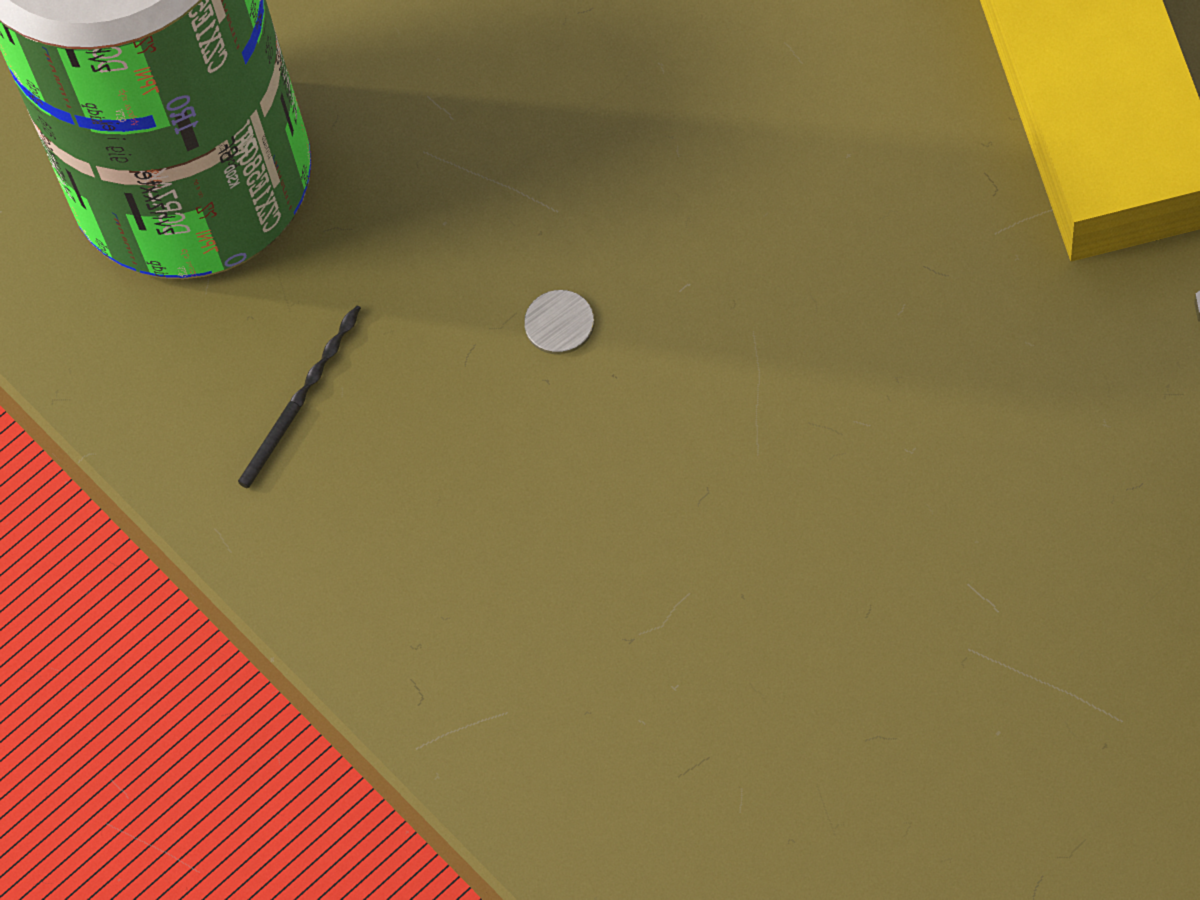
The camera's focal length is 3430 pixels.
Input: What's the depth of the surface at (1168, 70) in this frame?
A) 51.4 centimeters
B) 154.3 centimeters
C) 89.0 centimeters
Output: C) 89.0 centimeters
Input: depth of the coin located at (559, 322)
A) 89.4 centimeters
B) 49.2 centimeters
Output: A) 89.4 centimeters
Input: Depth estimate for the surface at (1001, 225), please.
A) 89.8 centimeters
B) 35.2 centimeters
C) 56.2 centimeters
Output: A) 89.8 centimeters
